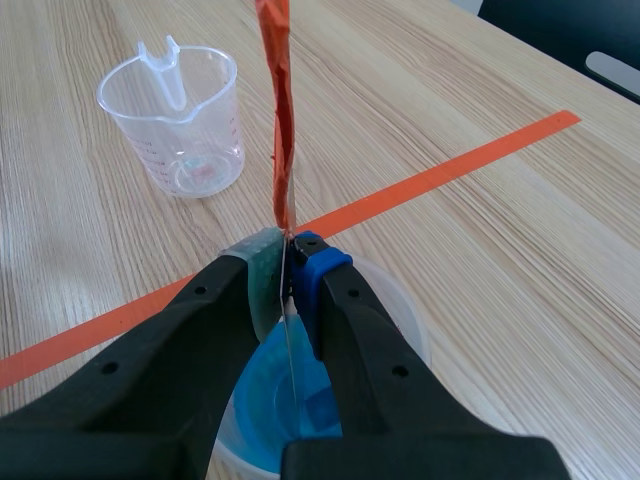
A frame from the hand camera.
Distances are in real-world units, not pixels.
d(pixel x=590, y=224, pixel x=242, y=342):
11.4 inches
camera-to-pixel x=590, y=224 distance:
11.3 inches
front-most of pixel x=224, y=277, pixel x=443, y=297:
Pixel x=224, y=277
